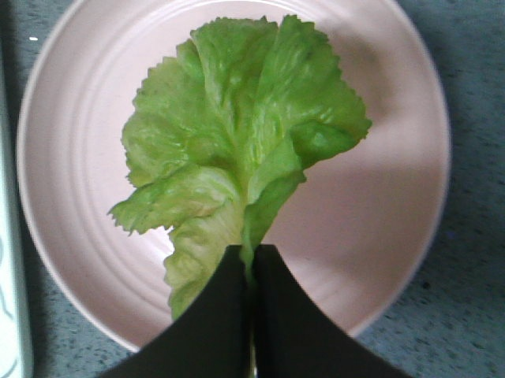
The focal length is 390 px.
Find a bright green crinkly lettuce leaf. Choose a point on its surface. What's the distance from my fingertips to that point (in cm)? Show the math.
Where the fingertips would meet: pixel (253, 274), depth ≈ 12.0 cm
Bright green crinkly lettuce leaf: pixel (251, 105), depth ≈ 13.8 cm
Ahead = object depth - fingertip depth = 13.8 - 12.0 = 1.8 cm
Right of the fingertips ≈ -0.1 cm
Down from the fingertips ≈ -5.5 cm
Distance = sqrt(ahead^2 + right^2 + down^2) = sqrt(1.8^2 + (-0.1)^2 + (-5.5)^2) = 5.8 cm
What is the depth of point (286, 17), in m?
0.14
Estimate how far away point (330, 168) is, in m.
0.19
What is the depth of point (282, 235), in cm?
18.9
